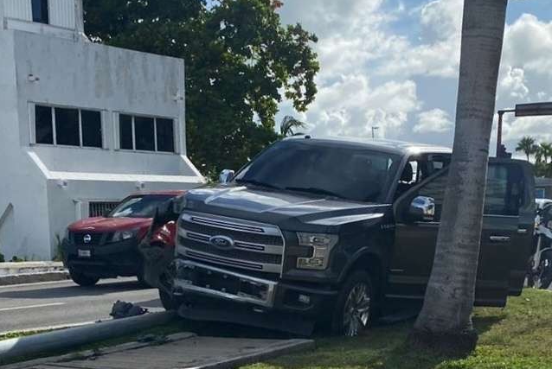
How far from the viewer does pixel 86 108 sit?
25.1 metres

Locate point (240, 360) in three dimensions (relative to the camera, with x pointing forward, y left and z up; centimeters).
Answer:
(686, 28, -140)

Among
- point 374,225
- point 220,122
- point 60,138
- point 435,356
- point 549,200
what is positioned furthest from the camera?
point 220,122

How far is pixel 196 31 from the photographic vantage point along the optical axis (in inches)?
1270

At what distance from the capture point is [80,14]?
105 feet

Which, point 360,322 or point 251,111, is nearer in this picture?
point 360,322

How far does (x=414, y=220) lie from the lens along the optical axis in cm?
888

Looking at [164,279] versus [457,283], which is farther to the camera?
[164,279]

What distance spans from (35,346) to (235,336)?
77.4 inches

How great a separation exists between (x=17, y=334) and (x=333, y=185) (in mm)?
3543

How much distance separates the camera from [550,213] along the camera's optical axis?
57.4ft

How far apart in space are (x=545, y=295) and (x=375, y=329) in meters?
3.81

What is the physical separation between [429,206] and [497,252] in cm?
106

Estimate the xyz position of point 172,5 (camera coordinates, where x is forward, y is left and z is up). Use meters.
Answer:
(33.33, 3.98, 6.89)

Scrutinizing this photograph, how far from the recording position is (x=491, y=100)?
7.25 meters

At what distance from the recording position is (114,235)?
14.5m

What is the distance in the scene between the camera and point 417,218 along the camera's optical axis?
8820 mm

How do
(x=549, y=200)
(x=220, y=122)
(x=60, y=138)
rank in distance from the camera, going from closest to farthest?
1. (x=549, y=200)
2. (x=60, y=138)
3. (x=220, y=122)

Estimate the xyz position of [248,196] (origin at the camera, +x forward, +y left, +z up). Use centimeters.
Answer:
(857, 27, -12)

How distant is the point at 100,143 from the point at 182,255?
1789 cm

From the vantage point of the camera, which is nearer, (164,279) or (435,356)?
(435,356)

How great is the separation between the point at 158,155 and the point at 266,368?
2134 centimetres

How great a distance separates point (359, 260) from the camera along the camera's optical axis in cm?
839
